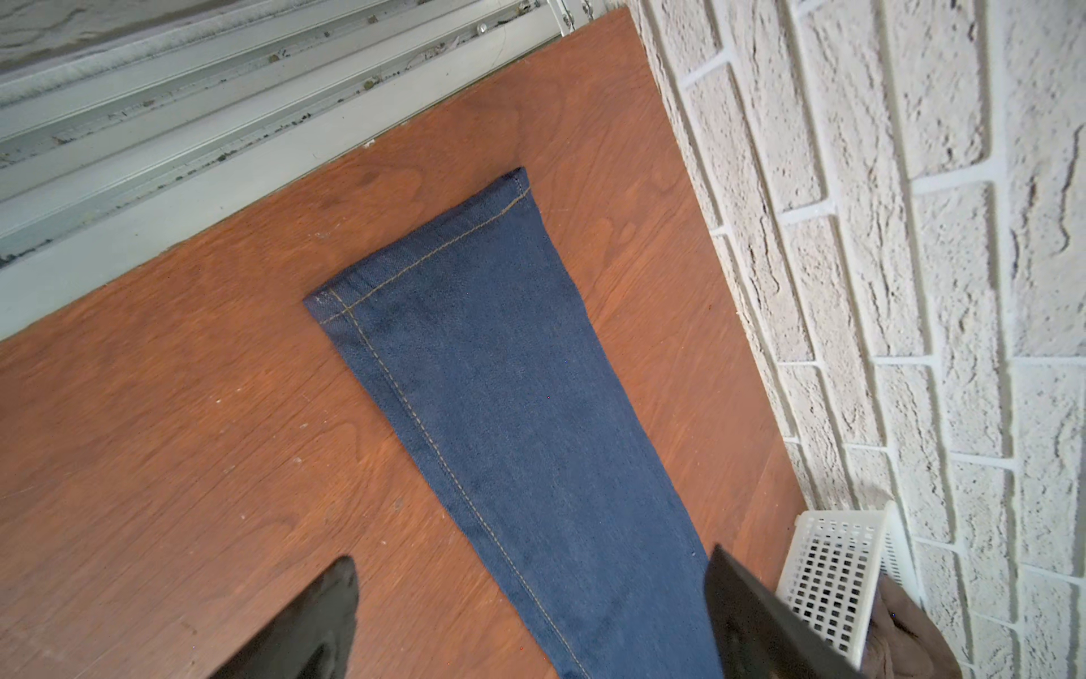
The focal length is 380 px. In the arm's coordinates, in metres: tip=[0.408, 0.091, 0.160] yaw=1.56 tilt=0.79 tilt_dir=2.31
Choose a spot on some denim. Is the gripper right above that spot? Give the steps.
Denim: pixel (454, 321)
Where the gripper would land: (369, 461)
Error right in the image ≈ 0.046 m
Error up in the image ≈ 0.075 m
Image right, in the arm's axes = (cos(yaw), sin(yaw)) = (cos(1.56), sin(1.56)) = (0.011, 1.000)
Image up, in the arm's axes = (-sin(yaw), cos(yaw)) = (-1.000, 0.011)
Move = error right × image right + error up × image up = 0.046 × (0.011, 1.000) + 0.075 × (-1.000, 0.011) = (-0.074, 0.047) m
Goal = tip + move = (0.408, 0.091) + (-0.074, 0.047) = (0.334, 0.138) m
Distance to move = √((-0.074)² + 0.047²) = 0.088 m
Lined up (within 0.02 m)? 0.088 ≥ 0.02, so no
